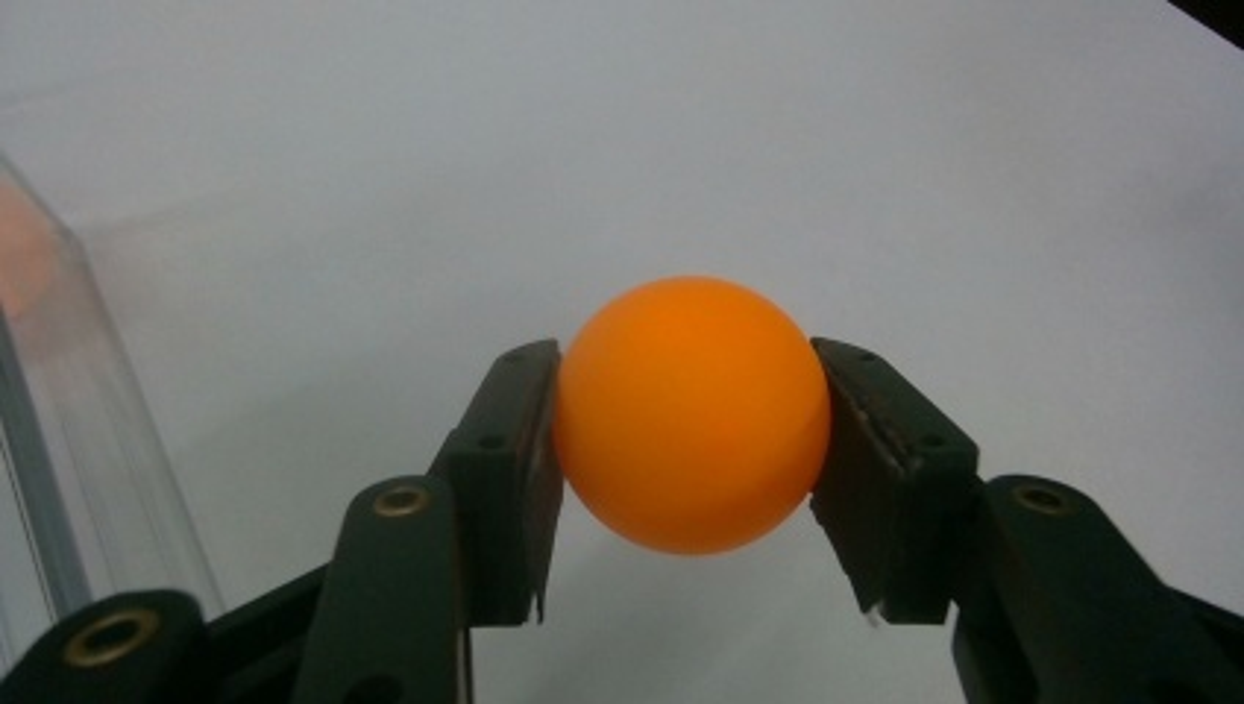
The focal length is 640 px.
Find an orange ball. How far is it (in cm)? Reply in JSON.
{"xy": [693, 388], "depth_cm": 7.0}
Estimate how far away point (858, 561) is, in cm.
7.9
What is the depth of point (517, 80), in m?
0.252
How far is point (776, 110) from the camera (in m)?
0.276
